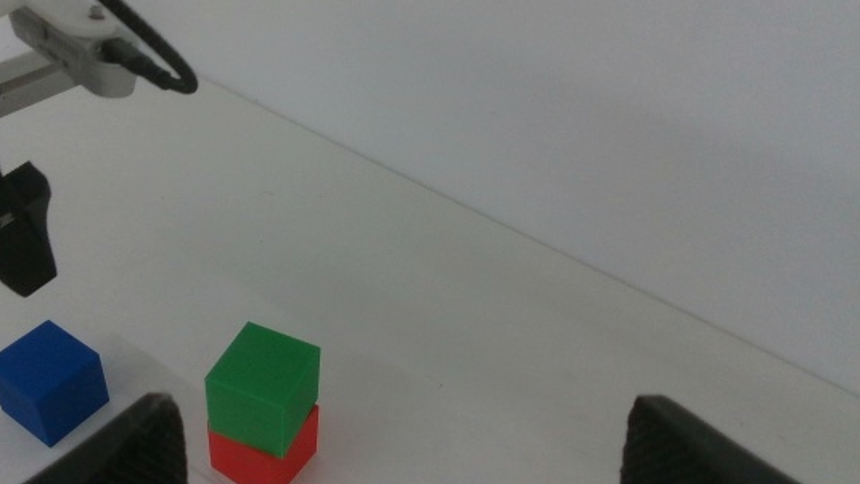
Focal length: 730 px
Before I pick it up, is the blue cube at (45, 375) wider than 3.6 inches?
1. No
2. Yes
1
